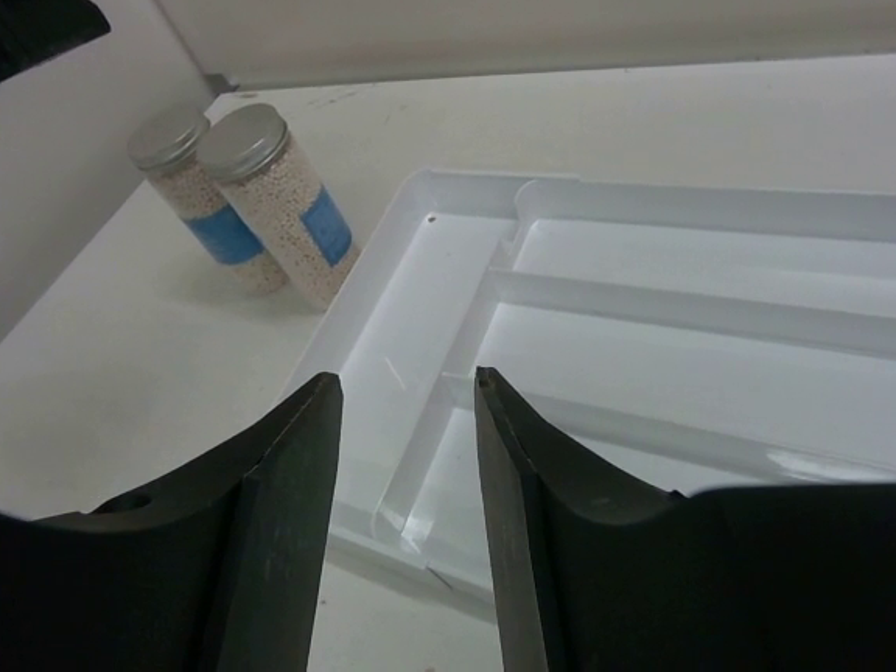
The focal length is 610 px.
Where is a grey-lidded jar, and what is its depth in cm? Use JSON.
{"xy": [164, 143], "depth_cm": 40.8}
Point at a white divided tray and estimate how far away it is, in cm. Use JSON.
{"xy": [716, 336], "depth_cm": 35.0}
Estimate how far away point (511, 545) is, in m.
0.083
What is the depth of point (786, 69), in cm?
47.0
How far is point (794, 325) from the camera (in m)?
0.327
